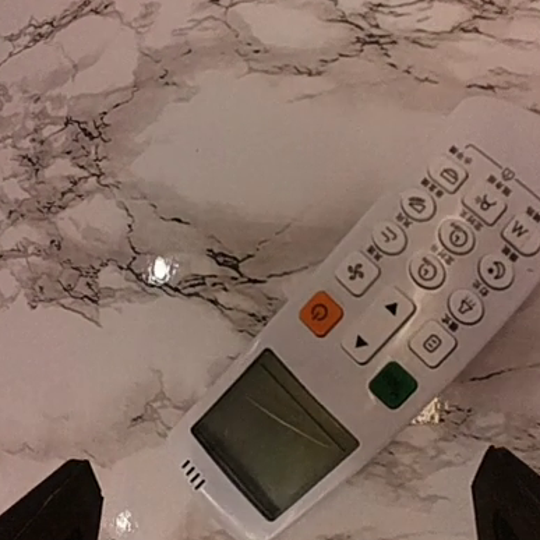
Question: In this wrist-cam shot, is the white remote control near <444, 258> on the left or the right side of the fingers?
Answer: Right

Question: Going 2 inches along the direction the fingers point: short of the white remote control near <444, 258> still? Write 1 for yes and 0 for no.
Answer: 0

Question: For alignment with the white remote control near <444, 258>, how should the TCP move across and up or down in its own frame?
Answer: Right 1.5 inches, then up 1.3 inches

